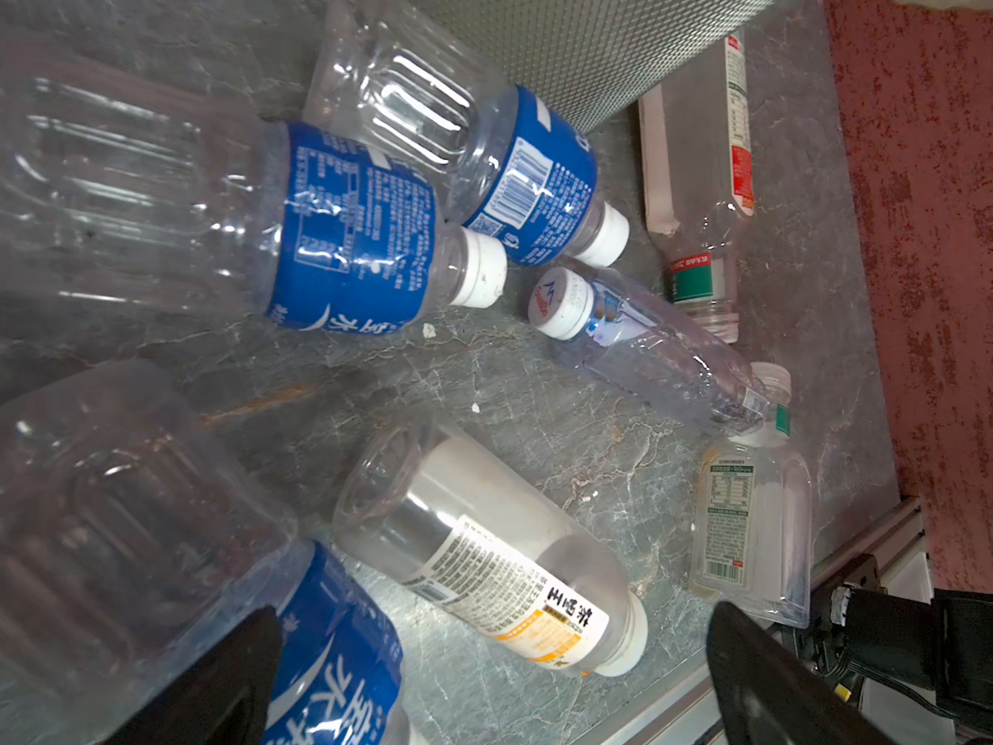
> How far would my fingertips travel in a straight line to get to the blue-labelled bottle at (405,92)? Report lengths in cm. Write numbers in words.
Sixteen centimetres.
